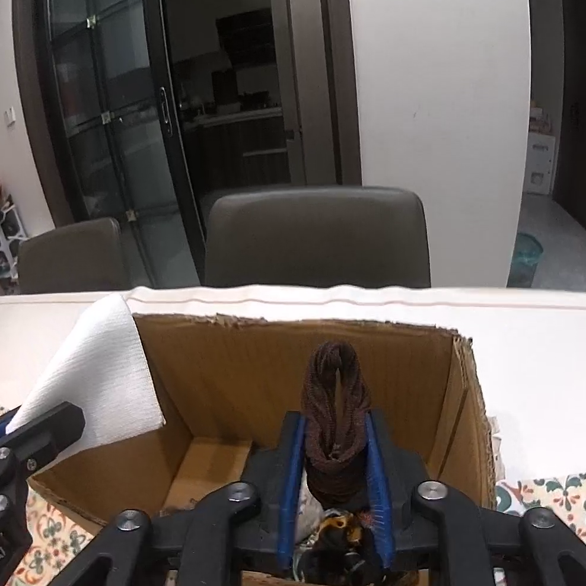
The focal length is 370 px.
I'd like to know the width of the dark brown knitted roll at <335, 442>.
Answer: about 0.7 inches
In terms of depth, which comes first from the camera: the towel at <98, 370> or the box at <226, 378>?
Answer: the towel
